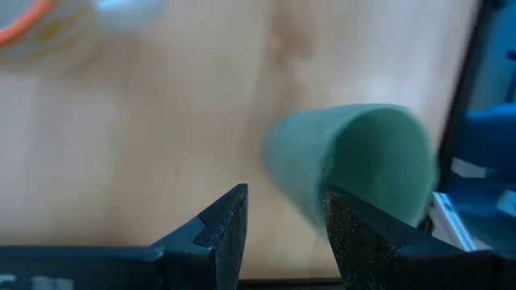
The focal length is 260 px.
In a horizontally flipped print of this photo, which half, right or left, should you tell a friend to check for the handle? -> Right.
If someone said the camera shows the yellow-patterned mug on the gripper's left, would you disagree or agree? -> Agree.
Between saying the handle is on the photo's right and saying it is on the photo's left, which is accurate, the second or the first? -> The second.
Which way does the yellow-patterned mug travel if it's shoved inward, toward the photo's middle, left or right? -> Right.
